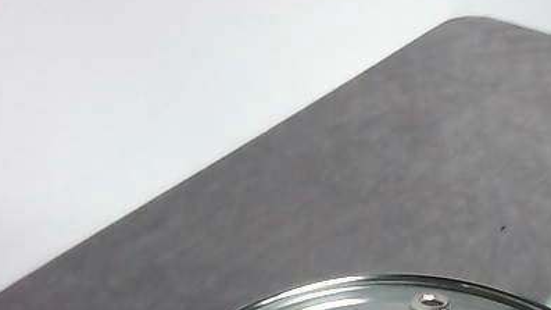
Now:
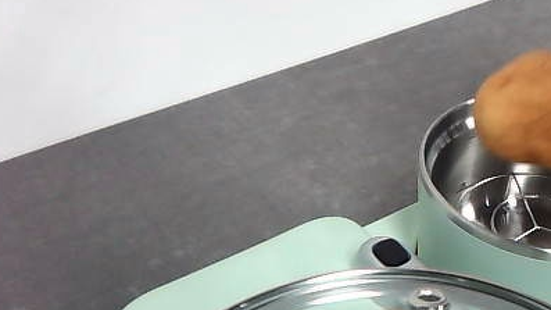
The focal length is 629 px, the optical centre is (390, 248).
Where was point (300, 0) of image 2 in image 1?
[57, 175]
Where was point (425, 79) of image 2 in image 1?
[248, 235]
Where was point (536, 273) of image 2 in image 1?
out of view
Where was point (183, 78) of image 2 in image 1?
out of view
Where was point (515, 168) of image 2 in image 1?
out of view
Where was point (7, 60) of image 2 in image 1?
out of view
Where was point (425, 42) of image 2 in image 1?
[241, 179]
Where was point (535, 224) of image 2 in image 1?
out of view
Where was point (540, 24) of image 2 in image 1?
[372, 127]
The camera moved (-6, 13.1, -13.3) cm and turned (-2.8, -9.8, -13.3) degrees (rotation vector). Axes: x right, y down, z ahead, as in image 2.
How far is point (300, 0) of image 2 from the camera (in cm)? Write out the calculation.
In image 1: (57, 175)
Lens distortion: small
Without the rotation = (57, 175) rotated by (2.8, 9.8, 13.3) degrees = (208, 91)
Shift in x = 208 - 300 = -92 px
Pixels from centre = 208 - 390 = -182 px
Depth = (focal length * move right - pixels from centre * move ahead) / shift = (629 * (-6) - (-182) * (-13.3)) / (-92) = (-3774 - 2420.6) / (-92) = -6194.6 / (-92) = 67.3 cm
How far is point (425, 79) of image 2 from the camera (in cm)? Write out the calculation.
In image 1: (248, 235)
Lens distortion: small
Without the rotation = (248, 235) rotated by (2.8, 9.8, 13.3) degrees = (367, 186)
Shift in y = 186 - 79 = 107 px
Pixels from centre = 186 - 248 = -62 px
Depth = (focal length * move down - pixels from centre * move ahead) / shift = (629 * 13.1 - (-62) * (-13.3)) / 107 = (8239.9 - 824.6) / 107 = 7415.3 / 107 = 69.3 cm
